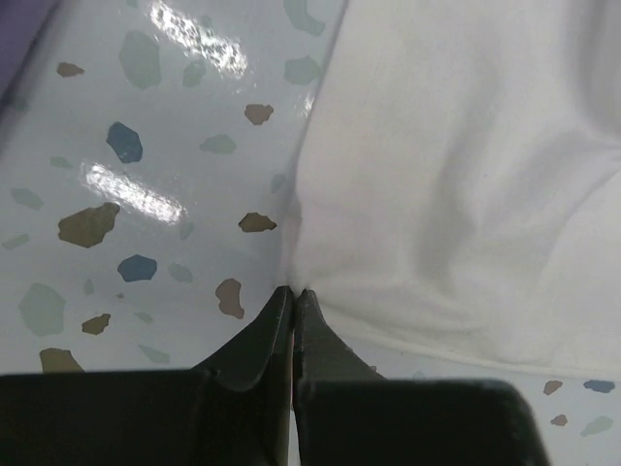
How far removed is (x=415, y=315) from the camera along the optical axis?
0.18 metres

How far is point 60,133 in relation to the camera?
0.469 ft

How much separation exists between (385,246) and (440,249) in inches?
1.01

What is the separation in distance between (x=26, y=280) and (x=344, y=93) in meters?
0.15

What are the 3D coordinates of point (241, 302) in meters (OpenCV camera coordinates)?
(-0.034, 0.029, 0.168)

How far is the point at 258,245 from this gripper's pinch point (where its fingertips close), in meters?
0.03

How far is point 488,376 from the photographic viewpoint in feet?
0.64

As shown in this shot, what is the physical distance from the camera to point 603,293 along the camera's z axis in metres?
0.19

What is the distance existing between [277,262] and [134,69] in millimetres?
94

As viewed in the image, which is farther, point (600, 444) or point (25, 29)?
point (600, 444)

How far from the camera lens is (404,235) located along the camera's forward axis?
6.66 inches

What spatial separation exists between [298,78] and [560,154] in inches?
4.70

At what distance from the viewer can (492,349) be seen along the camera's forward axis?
7.46 inches

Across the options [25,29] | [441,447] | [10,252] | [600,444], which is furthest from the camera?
[600,444]

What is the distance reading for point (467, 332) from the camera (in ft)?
0.60

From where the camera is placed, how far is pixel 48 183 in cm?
14.6

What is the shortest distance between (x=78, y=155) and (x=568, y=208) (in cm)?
21.2

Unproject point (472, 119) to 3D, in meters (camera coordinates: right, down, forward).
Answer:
(0.066, -0.049, 0.159)

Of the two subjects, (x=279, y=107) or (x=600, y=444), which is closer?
(x=279, y=107)

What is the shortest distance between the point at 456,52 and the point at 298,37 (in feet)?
0.21

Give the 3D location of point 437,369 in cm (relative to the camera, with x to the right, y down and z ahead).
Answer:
(6.1, 6.8, 19.1)

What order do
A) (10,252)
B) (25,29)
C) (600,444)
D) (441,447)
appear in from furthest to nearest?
(600,444)
(10,252)
(25,29)
(441,447)

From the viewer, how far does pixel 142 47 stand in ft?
0.46

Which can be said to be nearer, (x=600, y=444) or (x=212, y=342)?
(x=212, y=342)

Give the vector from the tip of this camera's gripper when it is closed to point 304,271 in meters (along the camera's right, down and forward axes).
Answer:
(0.003, -0.009, 0.018)

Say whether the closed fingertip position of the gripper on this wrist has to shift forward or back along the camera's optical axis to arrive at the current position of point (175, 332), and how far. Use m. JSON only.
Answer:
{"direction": "forward", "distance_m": 0.019}

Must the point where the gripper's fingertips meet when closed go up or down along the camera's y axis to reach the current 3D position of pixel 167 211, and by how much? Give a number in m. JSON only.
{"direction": "up", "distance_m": 0.035}
